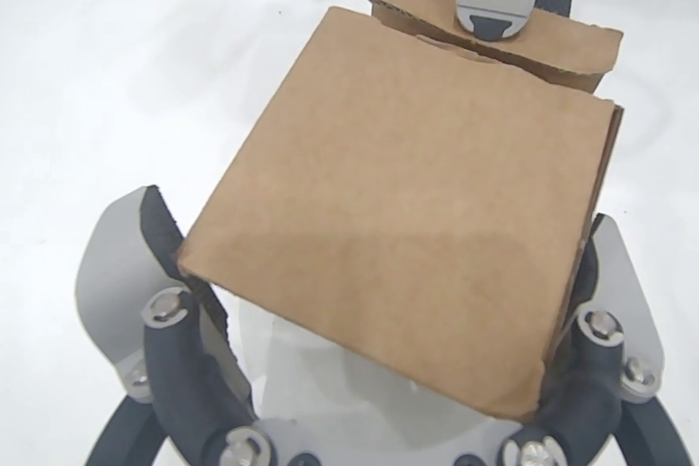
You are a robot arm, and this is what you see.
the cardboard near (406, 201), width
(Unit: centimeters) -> Something like 8.5 cm.
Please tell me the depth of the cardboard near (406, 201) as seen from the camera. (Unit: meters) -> Depth: 0.090 m.
